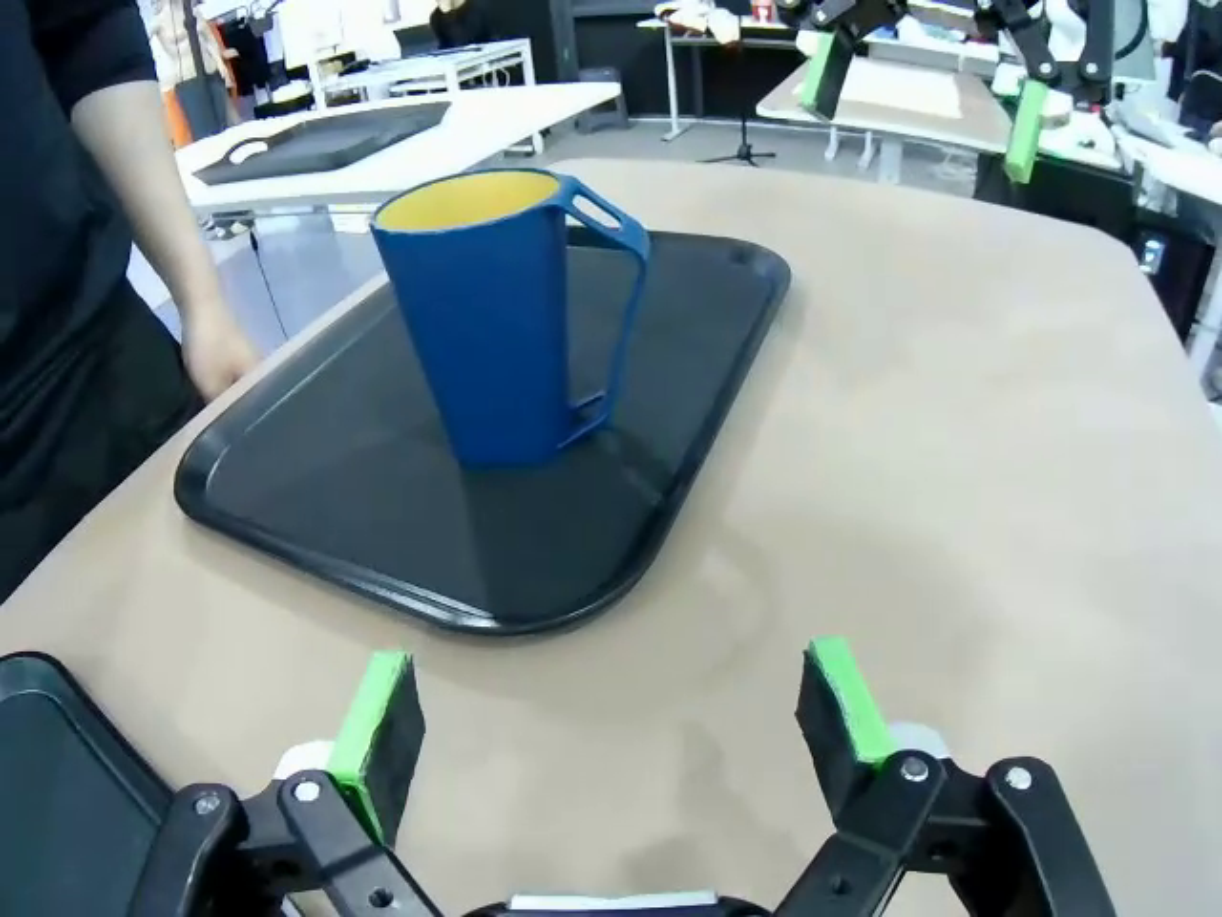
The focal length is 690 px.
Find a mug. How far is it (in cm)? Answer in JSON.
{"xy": [506, 316], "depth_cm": 25.8}
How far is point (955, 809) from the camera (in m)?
0.091
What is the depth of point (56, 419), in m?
0.307
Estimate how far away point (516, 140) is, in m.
0.860
